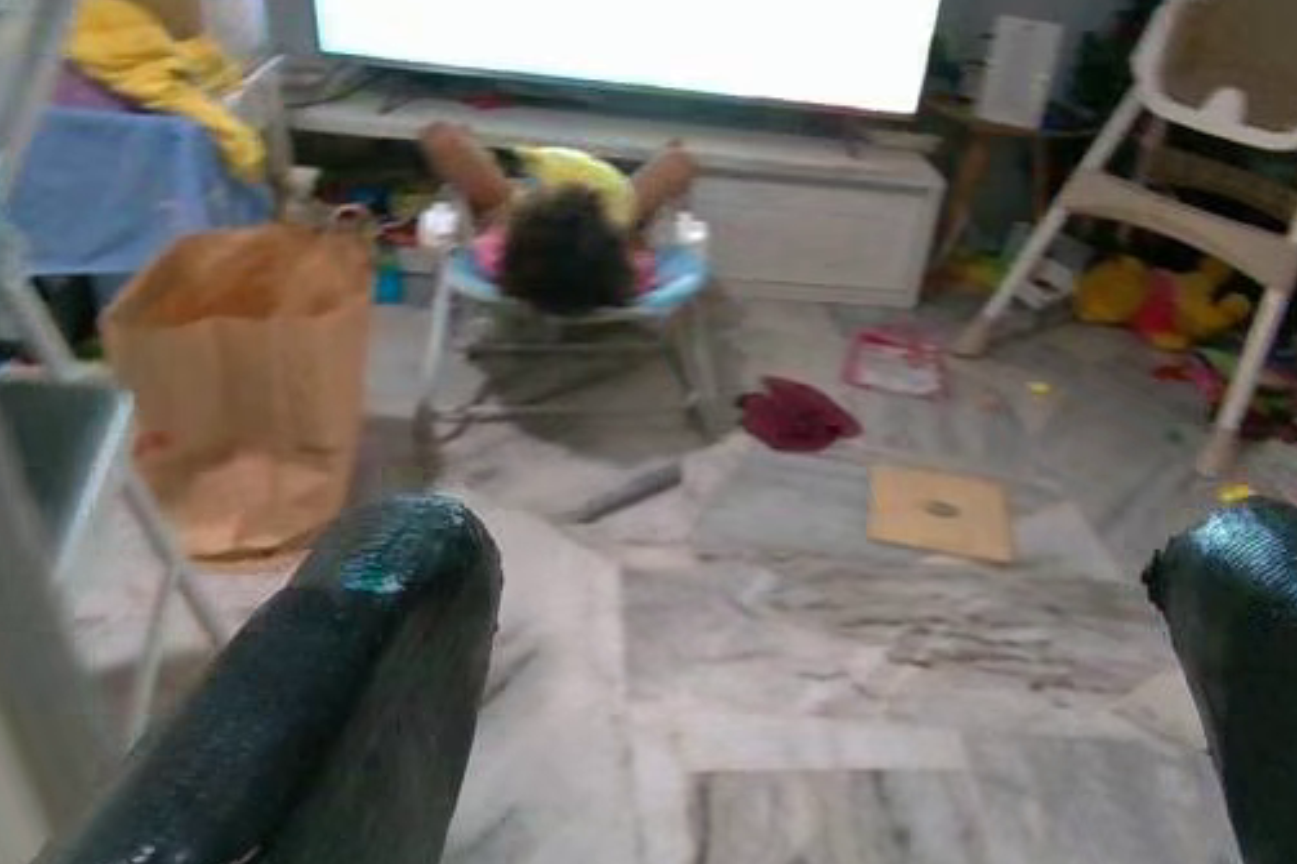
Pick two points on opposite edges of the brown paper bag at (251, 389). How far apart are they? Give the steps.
Physical size ≈ 38.7 cm
Edges: (227, 230), (276, 551)
Apparent size = sqrt((276 - 227)^2 + (551 - 230)^2) = 325 px
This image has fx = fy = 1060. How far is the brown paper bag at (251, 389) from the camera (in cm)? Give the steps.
Distance = focal length * physical size / apparent size = 1060 * 38.7 / 325 = 126.2 cm
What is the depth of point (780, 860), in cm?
101.2
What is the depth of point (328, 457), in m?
1.255
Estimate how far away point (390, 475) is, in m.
1.446
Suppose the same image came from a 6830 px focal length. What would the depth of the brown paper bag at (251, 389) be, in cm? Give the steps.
Distance = focal length * physical size / apparent size = 6830 * 38.7 / 325 = 813.3 cm
